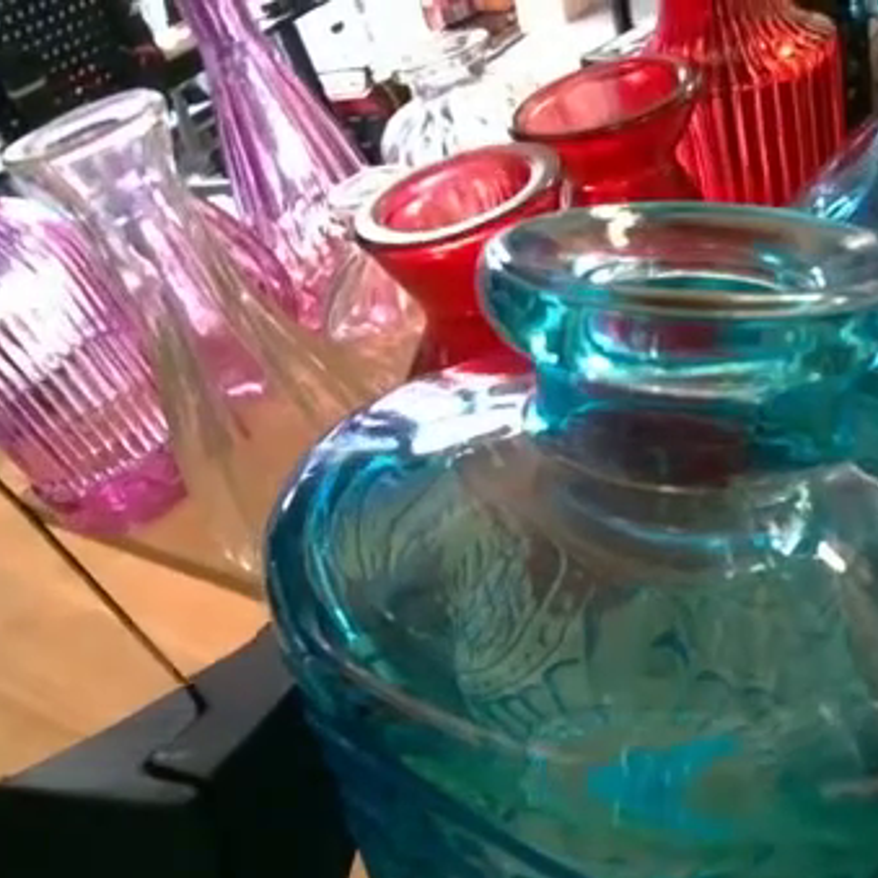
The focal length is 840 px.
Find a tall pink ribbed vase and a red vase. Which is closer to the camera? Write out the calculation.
Tall pink ribbed vase: pixel (291, 154), depth ≈ 33.6 cm
Red vase: pixel (607, 115), depth ≈ 18.1 cm
Compare the depths: 18.1 < 33.6
Closer to the camera: red vase
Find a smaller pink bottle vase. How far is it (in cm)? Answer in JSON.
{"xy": [3, 299], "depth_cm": 24.8}
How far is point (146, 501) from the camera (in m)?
0.29
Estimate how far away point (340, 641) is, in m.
0.07
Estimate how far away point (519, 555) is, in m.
0.07
